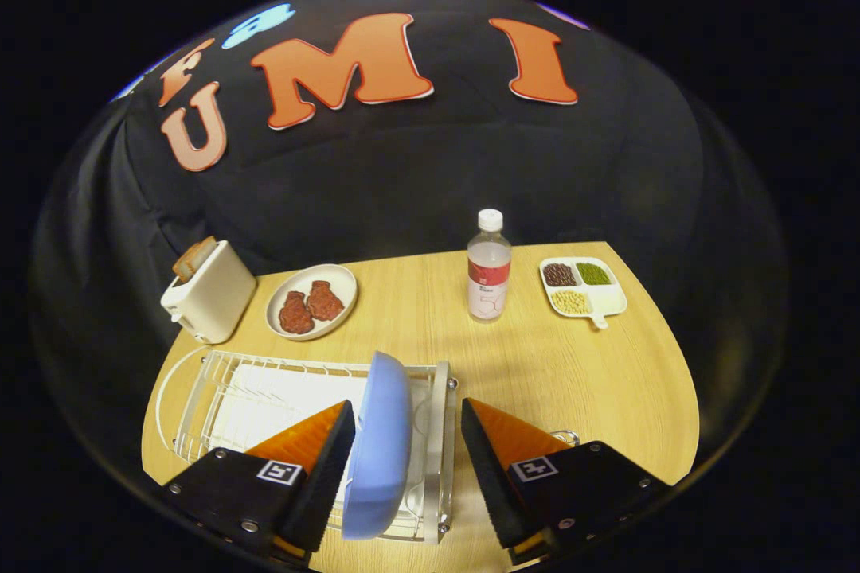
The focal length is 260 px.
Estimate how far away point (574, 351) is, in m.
0.302
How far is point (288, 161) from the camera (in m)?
0.456
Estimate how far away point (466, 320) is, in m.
0.385
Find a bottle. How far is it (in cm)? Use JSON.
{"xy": [487, 245], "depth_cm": 28.4}
